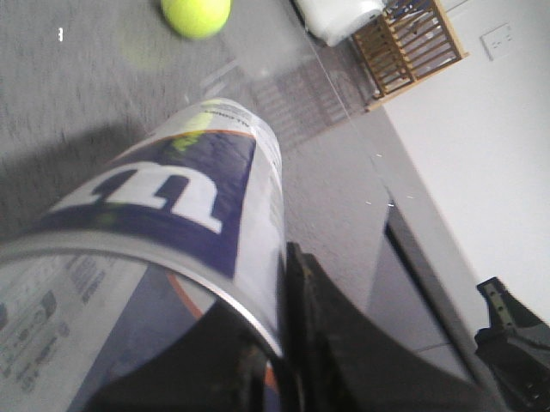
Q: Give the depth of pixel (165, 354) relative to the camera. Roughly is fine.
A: 7 centimetres
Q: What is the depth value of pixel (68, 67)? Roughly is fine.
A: 27 centimetres
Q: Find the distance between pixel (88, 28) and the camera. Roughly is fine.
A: 29 centimetres
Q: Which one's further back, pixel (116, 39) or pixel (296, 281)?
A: Pixel (116, 39)
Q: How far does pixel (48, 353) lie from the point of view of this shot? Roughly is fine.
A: 12 centimetres
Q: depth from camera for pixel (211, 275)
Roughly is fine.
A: 8 centimetres
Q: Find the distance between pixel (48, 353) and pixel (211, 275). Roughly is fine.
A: 7 centimetres
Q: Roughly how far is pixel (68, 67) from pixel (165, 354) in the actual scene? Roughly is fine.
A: 25 centimetres
